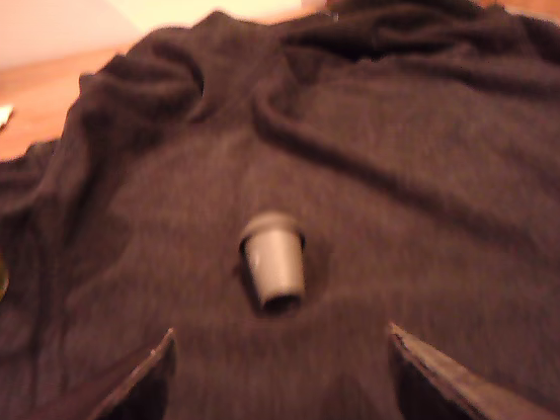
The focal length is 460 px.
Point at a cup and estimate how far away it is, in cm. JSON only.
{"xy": [272, 241], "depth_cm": 22.3}
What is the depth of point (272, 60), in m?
0.385
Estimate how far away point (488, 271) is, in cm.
23.9
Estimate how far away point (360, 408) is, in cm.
18.6
